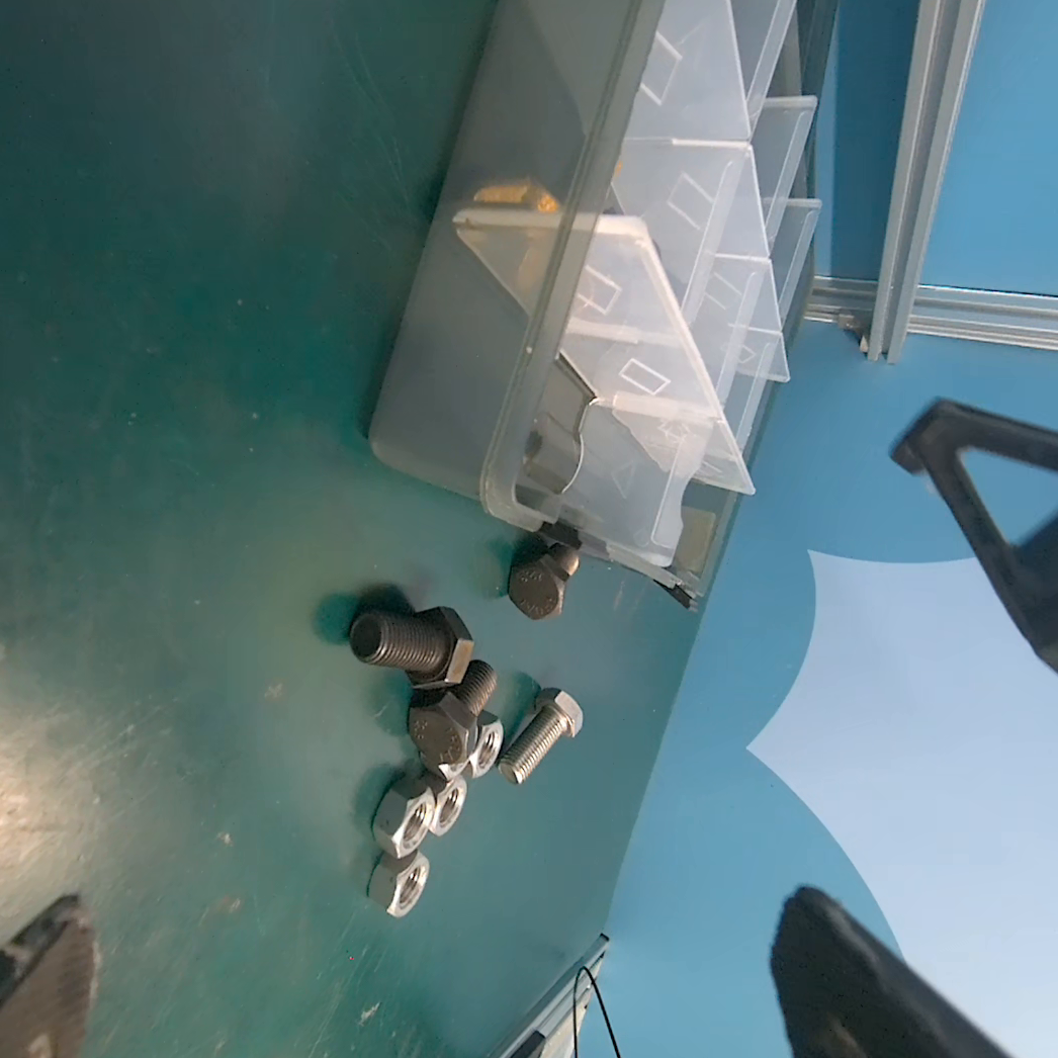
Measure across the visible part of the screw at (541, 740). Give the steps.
Actual size: about 4.9 cm
Edges: (516, 783), (569, 695)
Apparent size = sqrt((569 - 516)^2 + (783 - 695)^2) = 103 px
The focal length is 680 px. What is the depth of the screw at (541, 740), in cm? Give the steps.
Distance from the camera = focal length * actual size / apparent size = 680 * 4.9 / 103 = 32.3 cm
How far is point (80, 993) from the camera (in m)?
0.091
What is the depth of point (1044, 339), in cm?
61.1
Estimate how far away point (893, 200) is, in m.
0.509
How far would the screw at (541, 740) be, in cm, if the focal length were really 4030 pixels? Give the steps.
Distance from the camera = focal length * actual size / apparent size = 4030 * 4.9 / 103 = 191.7 cm
